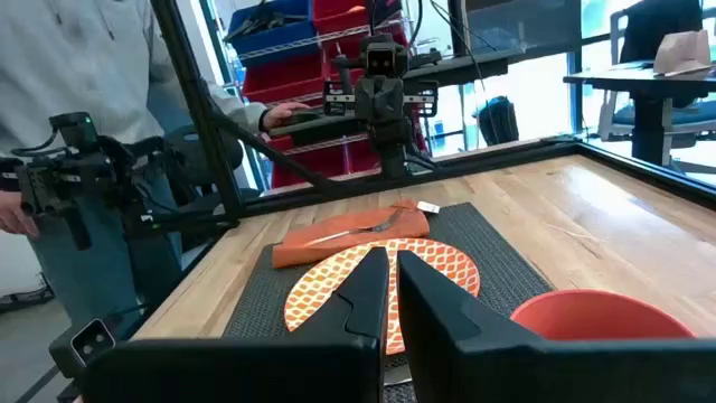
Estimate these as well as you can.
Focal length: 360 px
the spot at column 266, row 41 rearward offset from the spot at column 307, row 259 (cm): 195.1
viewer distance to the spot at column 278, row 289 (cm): 48.4
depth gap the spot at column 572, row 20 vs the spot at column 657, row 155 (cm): 212.8
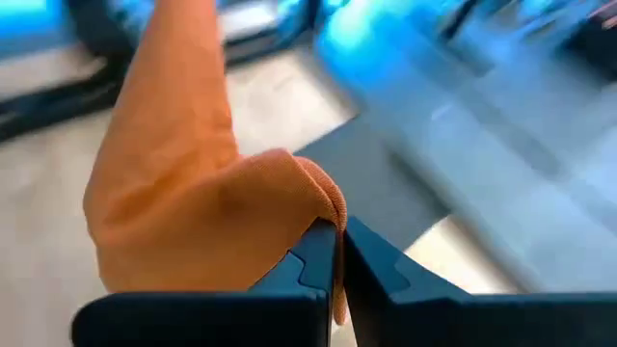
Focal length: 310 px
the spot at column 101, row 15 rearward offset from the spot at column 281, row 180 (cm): 35.2
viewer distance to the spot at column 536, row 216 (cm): 199.8
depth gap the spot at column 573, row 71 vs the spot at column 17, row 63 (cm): 226.2
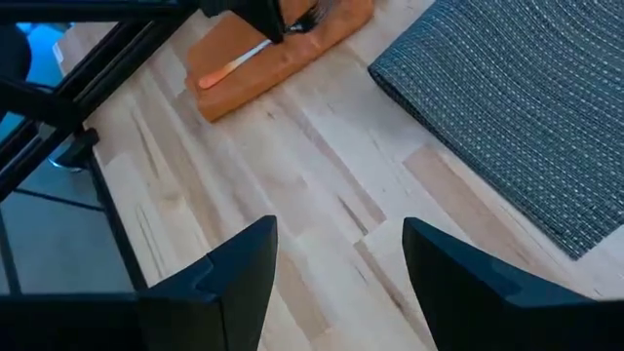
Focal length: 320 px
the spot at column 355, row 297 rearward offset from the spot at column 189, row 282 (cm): 23.4
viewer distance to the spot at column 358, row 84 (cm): 34.1
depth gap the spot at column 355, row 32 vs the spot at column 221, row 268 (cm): 28.8
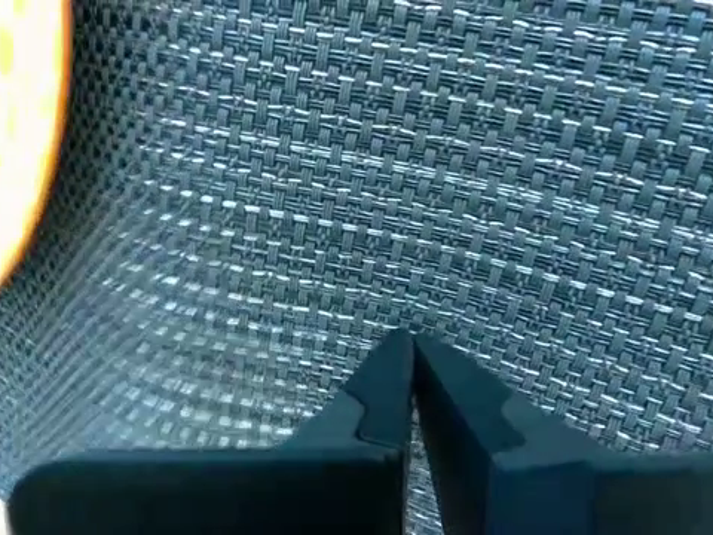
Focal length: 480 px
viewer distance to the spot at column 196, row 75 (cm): 11.7
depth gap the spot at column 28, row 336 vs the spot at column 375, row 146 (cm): 5.8
